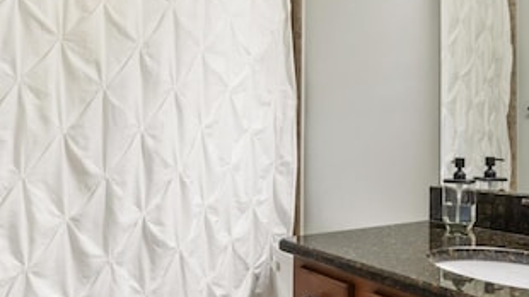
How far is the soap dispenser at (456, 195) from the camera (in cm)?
145.5
